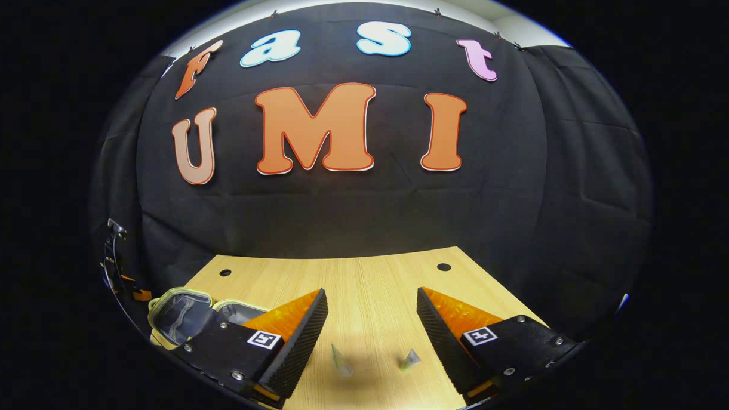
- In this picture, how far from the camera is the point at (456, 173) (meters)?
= 0.608
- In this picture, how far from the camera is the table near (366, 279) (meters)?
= 0.580
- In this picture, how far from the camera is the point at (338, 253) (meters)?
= 0.700
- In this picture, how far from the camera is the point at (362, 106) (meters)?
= 0.483
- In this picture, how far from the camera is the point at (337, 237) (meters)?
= 0.668
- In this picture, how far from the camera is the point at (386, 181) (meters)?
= 0.594
